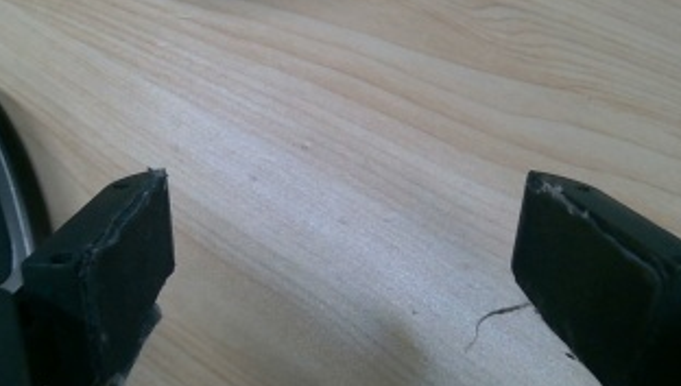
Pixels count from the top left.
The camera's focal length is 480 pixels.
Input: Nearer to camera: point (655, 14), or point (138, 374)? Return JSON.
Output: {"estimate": "point (138, 374)"}
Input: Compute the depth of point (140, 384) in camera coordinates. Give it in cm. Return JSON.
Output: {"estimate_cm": 11.5}
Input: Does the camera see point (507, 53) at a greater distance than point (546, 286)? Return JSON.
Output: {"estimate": true}
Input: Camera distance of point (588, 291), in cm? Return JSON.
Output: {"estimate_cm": 8.0}
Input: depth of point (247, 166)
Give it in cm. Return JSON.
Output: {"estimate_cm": 14.6}
